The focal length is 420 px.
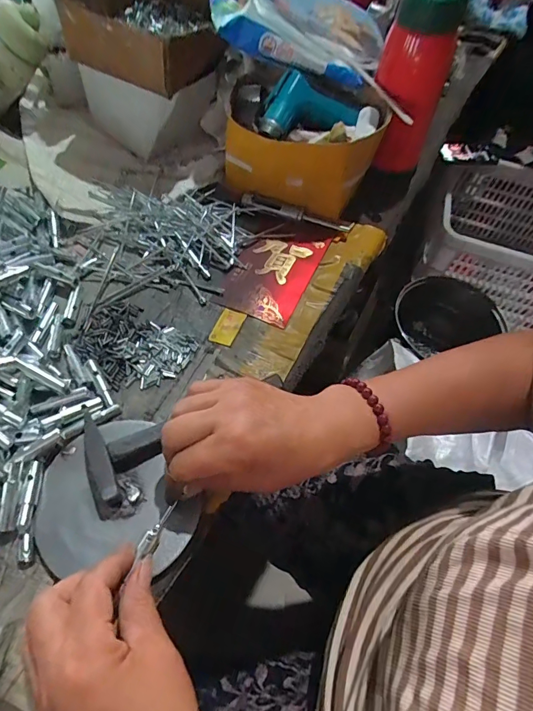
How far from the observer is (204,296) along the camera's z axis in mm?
447

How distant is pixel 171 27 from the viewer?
563 mm

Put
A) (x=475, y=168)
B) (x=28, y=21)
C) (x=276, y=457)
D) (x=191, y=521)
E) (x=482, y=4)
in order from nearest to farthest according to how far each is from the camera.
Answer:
(x=276, y=457) → (x=191, y=521) → (x=28, y=21) → (x=482, y=4) → (x=475, y=168)

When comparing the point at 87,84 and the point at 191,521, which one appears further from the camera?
the point at 87,84

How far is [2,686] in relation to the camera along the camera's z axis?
10.22 inches

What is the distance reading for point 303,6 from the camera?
0.551 m

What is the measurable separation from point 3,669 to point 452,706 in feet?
0.910

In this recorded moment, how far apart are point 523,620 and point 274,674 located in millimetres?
315

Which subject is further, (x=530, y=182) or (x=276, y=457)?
(x=530, y=182)

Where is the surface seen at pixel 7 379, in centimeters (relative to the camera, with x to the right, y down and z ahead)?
(-22.9, 2.1, 35.9)

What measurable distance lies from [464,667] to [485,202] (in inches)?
55.38

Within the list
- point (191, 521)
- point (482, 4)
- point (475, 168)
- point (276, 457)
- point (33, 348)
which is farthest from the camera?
point (475, 168)

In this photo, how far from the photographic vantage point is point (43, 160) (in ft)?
1.806

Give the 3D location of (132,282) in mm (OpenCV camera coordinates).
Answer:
(-147, -80, 451)

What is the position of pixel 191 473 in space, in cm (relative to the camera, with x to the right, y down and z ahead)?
(-5.1, 7.9, 27.5)

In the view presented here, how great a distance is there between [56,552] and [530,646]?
11.88 inches

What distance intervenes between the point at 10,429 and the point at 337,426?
26.1cm

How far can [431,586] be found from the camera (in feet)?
0.948

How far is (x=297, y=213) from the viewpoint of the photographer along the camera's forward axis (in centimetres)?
51.4

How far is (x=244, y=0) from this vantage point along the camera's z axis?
0.483 meters

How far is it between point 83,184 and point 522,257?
1.002 metres

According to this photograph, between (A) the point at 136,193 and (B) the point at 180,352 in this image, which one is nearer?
(B) the point at 180,352

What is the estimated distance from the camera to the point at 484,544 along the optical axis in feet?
0.897
